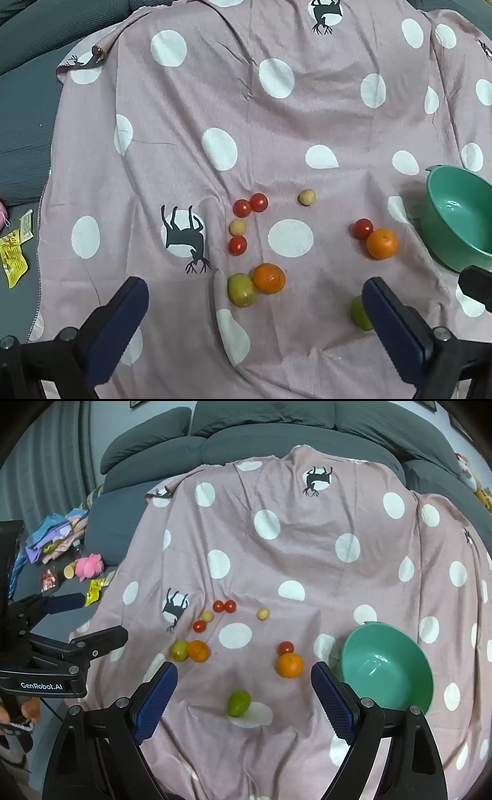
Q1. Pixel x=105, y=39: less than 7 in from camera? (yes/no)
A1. no

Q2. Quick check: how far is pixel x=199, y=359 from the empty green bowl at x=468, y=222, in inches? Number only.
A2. 20.0

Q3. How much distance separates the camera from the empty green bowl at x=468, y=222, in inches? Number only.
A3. 13.9

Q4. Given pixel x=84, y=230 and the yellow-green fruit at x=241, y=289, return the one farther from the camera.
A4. pixel x=84, y=230

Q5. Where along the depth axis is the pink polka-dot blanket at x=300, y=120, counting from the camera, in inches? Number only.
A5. 17.4

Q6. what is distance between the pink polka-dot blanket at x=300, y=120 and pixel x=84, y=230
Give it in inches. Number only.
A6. 16.6

